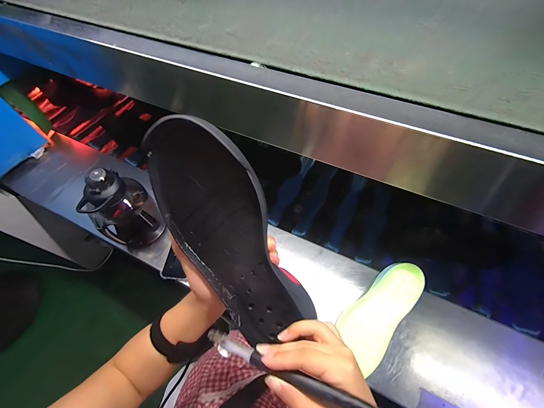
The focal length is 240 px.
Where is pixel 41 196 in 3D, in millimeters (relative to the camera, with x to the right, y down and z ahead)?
(-735, -24, 762)

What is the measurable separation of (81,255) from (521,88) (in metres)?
1.562

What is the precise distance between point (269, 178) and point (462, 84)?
1.809ft

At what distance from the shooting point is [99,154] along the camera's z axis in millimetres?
948

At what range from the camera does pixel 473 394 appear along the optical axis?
46.8 cm

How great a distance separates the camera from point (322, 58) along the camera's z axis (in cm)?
34.2

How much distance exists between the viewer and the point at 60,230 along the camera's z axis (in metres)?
1.013

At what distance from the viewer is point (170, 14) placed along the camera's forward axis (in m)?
0.436

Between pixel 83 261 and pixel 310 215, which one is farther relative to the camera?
pixel 83 261

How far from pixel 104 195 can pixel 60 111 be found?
991mm

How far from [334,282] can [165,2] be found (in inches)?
27.50

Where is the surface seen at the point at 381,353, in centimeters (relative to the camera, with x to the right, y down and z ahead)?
(22.1, 30.2, 48.1)

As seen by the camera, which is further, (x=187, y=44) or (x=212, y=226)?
(x=187, y=44)

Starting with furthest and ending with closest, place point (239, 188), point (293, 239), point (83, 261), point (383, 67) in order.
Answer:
1. point (83, 261)
2. point (293, 239)
3. point (383, 67)
4. point (239, 188)

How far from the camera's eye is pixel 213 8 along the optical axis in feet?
1.521

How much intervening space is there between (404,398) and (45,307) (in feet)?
5.746

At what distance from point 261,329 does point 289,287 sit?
0.253ft

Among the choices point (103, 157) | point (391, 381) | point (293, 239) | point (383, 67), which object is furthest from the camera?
point (103, 157)

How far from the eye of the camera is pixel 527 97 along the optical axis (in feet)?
0.956

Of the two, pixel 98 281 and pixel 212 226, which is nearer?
pixel 212 226

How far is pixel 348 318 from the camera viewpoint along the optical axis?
1.735 feet

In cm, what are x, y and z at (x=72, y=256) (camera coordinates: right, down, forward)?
(-96.2, 25.5, 115.2)

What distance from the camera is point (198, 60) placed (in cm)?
34.0
